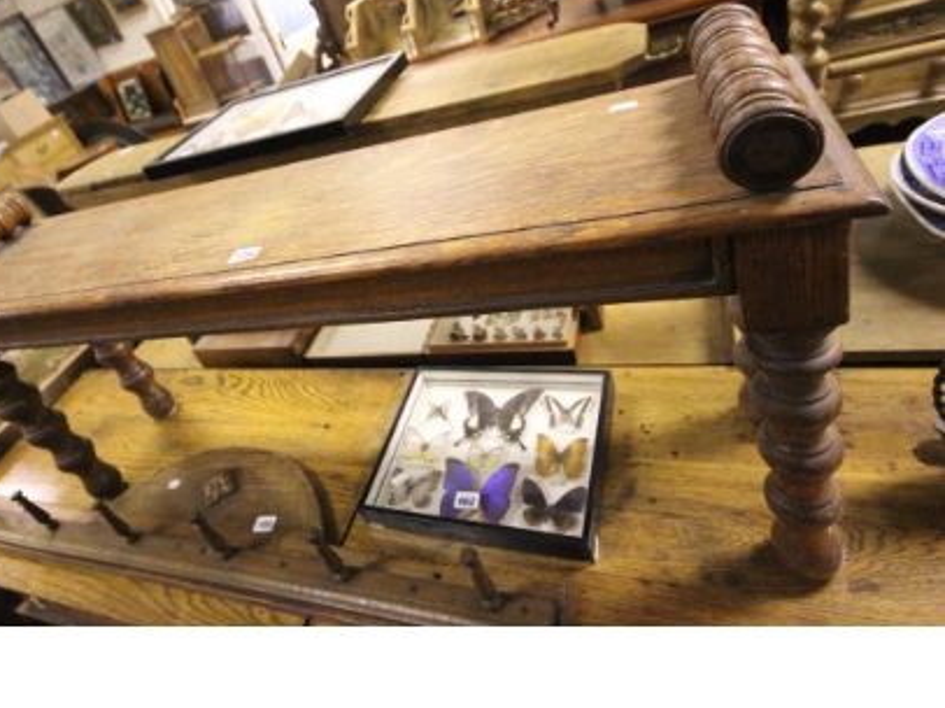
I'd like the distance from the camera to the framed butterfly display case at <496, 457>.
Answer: The camera is 38.2 in from the framed butterfly display case at <496, 457>.
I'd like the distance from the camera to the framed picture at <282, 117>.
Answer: The camera is 49.7 in from the framed picture at <282, 117>.
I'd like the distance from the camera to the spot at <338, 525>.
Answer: The camera is 39.4 in from the spot at <338, 525>.
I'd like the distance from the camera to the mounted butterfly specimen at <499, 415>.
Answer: The camera is 40.4 in from the mounted butterfly specimen at <499, 415>.
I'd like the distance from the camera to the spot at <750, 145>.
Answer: The camera is 19.9 in from the spot at <750, 145>.
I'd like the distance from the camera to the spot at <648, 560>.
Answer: The camera is 32.5 in from the spot at <648, 560>.
